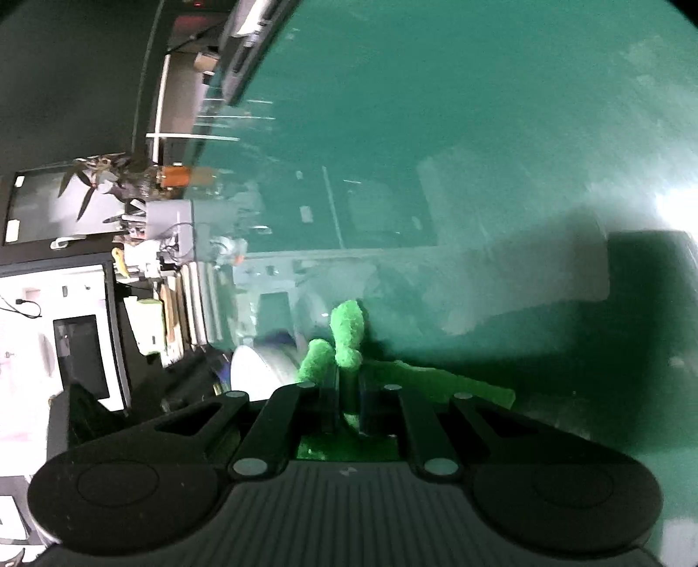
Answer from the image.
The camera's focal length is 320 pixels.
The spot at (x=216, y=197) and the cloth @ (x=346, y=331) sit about 33 cm from each other.
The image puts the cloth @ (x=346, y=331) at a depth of 17 cm.
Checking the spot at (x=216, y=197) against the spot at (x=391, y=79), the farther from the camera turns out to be the spot at (x=216, y=197).
